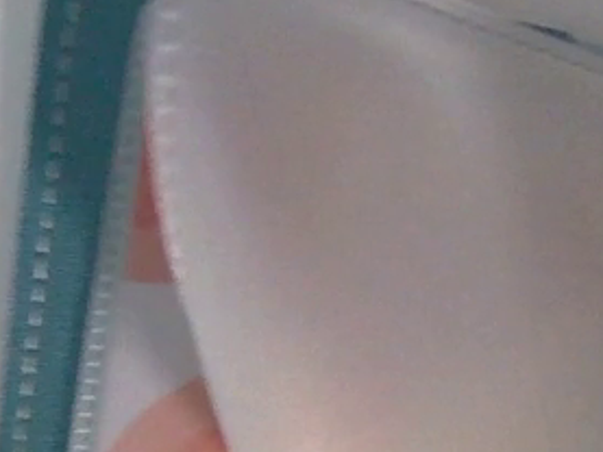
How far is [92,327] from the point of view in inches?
4.20

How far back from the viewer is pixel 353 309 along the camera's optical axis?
91mm

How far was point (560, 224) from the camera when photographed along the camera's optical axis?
9.3 cm

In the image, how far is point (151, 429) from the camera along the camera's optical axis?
106mm

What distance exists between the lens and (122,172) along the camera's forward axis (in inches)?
4.09

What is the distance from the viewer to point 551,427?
3.60 inches

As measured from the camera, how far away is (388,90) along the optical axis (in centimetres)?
9.3

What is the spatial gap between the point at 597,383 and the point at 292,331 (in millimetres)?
35

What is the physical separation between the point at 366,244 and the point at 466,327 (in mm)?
14

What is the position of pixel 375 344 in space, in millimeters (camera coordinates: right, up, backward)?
(8, -13, -90)

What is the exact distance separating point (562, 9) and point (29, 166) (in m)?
0.06

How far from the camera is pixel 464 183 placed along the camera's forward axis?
0.09m

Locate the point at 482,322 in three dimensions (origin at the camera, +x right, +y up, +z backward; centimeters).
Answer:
(2.0, -1.0, -9.1)

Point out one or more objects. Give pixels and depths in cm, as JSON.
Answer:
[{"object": "card holder", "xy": [29, 329], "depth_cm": 10.7}]
